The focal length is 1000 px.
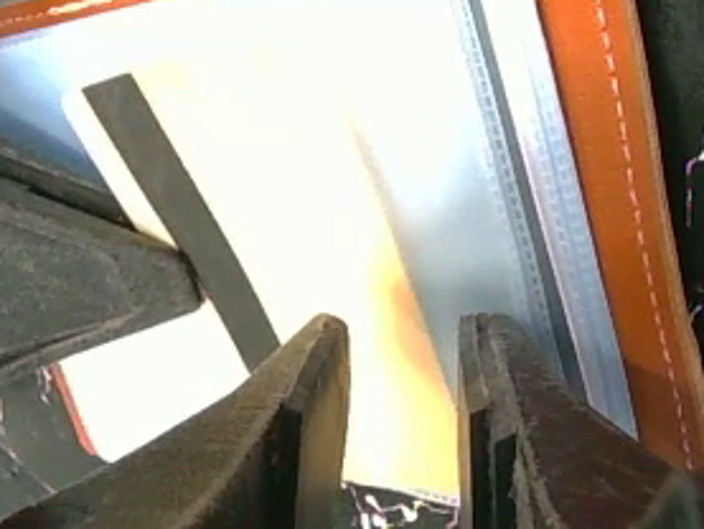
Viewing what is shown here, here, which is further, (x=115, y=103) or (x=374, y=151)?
(x=115, y=103)

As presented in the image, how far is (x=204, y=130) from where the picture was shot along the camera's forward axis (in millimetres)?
173

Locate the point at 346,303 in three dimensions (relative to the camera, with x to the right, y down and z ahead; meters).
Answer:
(-0.001, 0.007, 0.170)

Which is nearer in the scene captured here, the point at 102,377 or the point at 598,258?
the point at 598,258

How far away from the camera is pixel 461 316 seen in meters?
0.143

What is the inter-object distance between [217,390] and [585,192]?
0.103 meters

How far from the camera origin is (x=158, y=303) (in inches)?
7.29

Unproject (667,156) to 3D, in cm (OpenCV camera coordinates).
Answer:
(4.2, -1.4, 13.0)

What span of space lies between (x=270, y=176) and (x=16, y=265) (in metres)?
0.047

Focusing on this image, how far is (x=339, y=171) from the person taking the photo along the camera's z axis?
0.157 meters

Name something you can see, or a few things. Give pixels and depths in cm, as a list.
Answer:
- card holder (621, 214): 12.9 cm

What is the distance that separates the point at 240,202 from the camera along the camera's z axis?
175 mm

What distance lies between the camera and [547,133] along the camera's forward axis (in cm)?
13.0

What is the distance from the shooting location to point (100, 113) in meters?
0.183

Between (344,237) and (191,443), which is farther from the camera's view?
(344,237)

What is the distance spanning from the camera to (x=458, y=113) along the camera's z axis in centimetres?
13.7

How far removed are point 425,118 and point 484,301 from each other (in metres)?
0.029

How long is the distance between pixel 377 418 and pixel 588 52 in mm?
82
